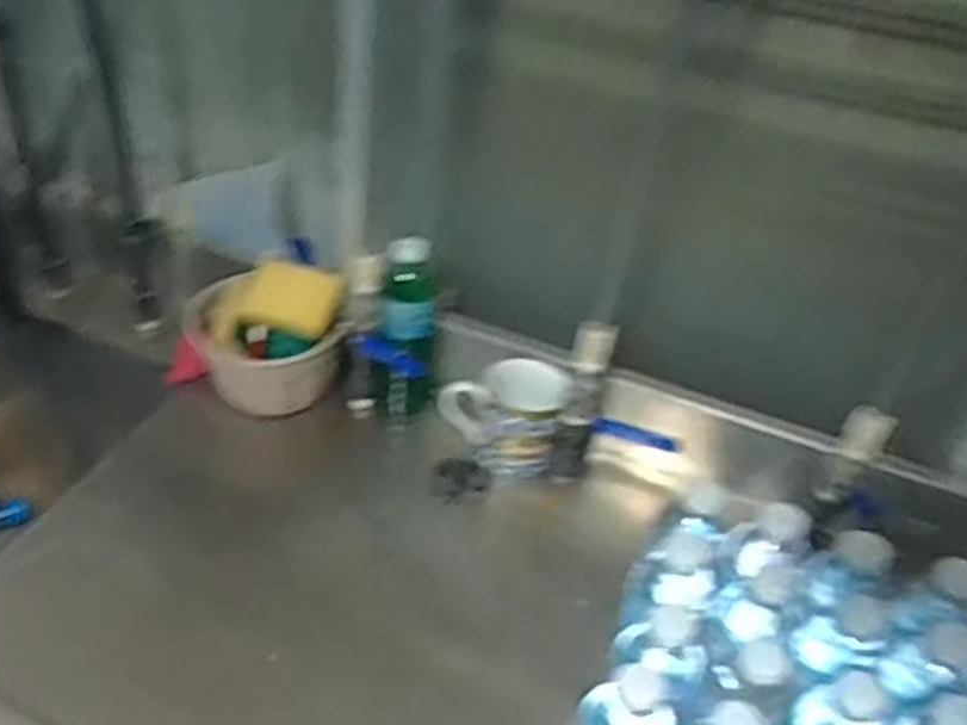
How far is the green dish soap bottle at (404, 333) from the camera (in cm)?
108.6
